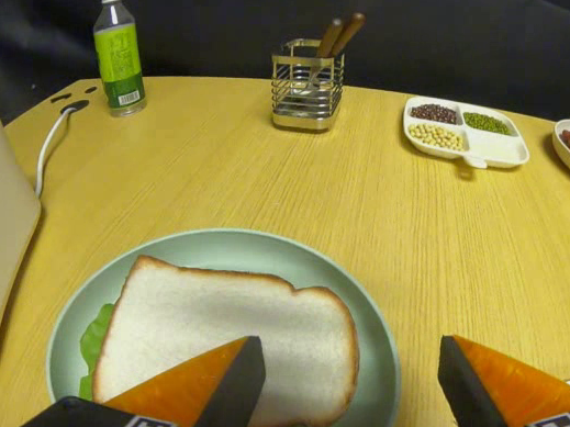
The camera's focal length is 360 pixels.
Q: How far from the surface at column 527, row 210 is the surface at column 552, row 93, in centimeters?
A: That's roughly 39.7 cm.
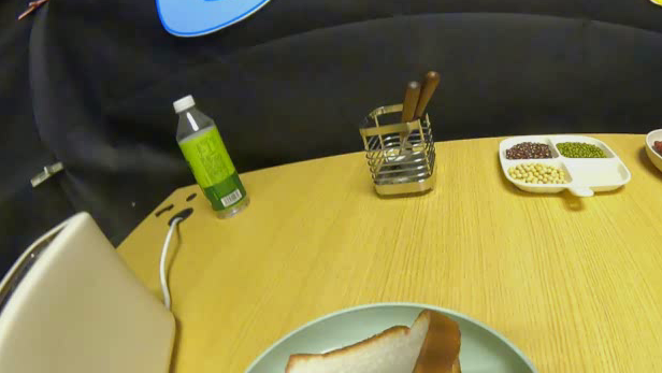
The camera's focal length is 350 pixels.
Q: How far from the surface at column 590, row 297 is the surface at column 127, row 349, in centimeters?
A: That's roughly 35.3 cm.
